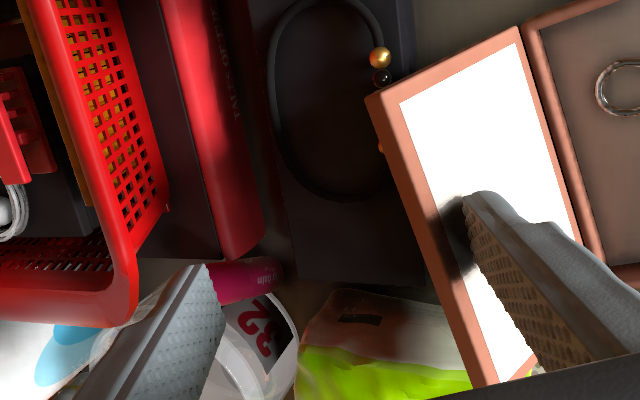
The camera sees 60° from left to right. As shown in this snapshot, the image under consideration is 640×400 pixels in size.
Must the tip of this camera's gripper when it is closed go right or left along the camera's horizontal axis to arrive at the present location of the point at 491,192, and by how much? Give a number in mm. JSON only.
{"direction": "right", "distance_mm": 46}

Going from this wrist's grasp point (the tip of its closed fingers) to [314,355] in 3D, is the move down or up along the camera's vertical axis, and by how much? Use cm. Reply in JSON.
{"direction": "down", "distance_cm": 4.7}

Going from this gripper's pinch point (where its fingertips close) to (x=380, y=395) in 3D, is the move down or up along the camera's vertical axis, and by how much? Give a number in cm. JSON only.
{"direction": "down", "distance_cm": 6.0}

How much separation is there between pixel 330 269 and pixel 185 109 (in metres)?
0.10

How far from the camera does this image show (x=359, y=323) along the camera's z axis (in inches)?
10.24

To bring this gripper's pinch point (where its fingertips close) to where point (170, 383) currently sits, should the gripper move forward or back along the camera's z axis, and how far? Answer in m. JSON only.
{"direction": "back", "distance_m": 0.048}

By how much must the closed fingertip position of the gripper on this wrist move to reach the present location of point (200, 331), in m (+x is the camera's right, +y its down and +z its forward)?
(-0.042, 0.018, -0.020)

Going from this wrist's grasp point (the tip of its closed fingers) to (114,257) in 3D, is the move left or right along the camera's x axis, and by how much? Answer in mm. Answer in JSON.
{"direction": "left", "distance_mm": 85}

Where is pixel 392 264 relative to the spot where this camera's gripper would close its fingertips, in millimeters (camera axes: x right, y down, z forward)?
(26, 8, 64)

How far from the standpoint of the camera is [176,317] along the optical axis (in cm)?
15.1

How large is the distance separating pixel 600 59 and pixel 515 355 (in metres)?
0.11

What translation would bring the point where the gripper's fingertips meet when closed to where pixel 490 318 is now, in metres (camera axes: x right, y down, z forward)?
(0.051, 0.019, 0.004)

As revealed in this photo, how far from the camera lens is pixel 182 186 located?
263 mm

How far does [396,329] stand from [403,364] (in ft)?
0.08

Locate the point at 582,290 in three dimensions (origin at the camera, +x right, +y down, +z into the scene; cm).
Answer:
(4.9, 1.7, 10.5)

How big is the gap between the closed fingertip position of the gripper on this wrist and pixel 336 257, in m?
0.07

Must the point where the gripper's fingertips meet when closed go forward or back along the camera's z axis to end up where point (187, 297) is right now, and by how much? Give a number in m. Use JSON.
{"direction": "back", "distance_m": 0.022}

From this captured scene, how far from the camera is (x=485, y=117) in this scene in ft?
0.62

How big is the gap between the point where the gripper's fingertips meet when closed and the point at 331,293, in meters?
0.12

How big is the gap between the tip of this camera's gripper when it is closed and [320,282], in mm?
119
